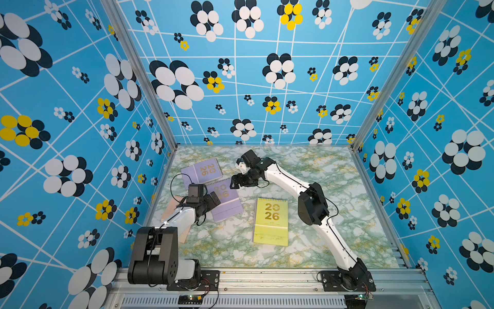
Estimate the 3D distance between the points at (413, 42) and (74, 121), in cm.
127.3
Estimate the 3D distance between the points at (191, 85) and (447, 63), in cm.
104.0
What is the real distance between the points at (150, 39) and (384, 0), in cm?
94.3
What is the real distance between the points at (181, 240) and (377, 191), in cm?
105.7
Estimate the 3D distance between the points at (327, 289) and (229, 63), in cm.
103.9
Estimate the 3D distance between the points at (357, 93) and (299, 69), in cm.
34.9
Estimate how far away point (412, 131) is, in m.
0.826
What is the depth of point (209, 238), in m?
0.865
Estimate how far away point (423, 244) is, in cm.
75.9
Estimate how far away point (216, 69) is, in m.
0.904
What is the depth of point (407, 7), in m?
0.715
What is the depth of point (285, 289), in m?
0.742
